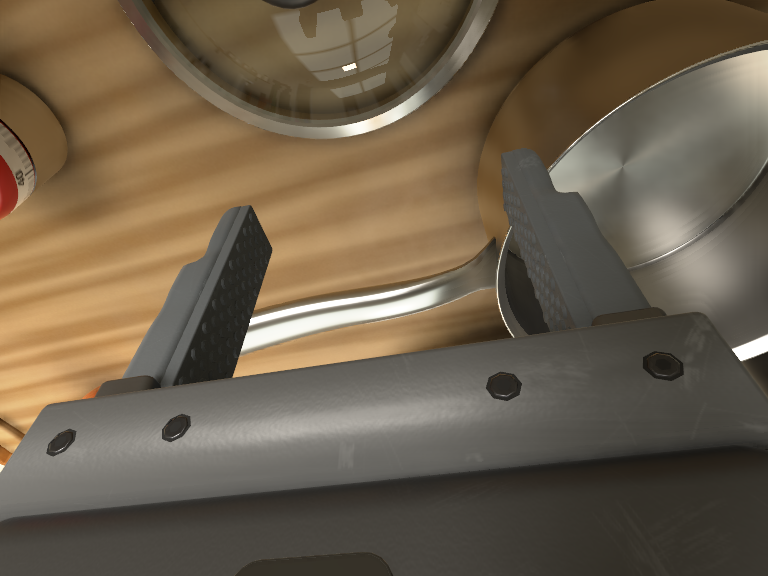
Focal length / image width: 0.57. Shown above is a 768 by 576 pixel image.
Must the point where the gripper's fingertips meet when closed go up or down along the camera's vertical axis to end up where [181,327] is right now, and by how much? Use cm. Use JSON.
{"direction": "down", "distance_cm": 3.8}

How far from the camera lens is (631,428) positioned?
0.05 metres

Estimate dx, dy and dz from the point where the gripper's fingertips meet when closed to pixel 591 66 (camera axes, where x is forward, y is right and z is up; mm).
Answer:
(34, 88, 64)

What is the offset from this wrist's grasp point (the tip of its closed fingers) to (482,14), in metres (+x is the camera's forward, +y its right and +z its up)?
(0.053, 0.047, 0.097)

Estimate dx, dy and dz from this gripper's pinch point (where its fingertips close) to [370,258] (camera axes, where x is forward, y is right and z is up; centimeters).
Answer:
(16.3, -0.7, -0.7)

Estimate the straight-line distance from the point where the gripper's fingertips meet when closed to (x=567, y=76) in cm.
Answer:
11.2

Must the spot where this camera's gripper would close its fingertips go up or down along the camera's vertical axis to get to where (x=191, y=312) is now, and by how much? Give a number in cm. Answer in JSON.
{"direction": "down", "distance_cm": 3.4}

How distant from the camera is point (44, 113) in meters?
0.24

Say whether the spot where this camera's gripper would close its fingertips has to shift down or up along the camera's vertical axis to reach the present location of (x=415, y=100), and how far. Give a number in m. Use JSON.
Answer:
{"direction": "up", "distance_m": 0.068}

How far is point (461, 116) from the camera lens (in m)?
0.25

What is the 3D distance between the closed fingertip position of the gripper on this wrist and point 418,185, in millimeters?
132

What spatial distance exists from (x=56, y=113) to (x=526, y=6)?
0.833ft

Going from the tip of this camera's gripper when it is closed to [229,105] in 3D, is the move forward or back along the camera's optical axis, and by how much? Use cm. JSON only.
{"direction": "forward", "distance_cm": 8.0}

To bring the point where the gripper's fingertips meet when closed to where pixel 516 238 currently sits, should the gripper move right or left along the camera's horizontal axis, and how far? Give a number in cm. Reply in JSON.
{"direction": "right", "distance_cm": 4.1}

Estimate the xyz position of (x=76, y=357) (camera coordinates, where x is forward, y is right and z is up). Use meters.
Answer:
(0.389, -0.267, -0.060)

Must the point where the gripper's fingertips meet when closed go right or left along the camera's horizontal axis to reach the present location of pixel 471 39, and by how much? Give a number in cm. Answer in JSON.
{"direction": "right", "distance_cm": 4.3}

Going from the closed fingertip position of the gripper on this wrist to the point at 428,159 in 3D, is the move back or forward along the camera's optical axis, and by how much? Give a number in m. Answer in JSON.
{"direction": "forward", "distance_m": 0.113}

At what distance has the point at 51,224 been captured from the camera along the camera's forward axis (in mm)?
297

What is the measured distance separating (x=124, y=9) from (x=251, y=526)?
240mm

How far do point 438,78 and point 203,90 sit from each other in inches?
4.68
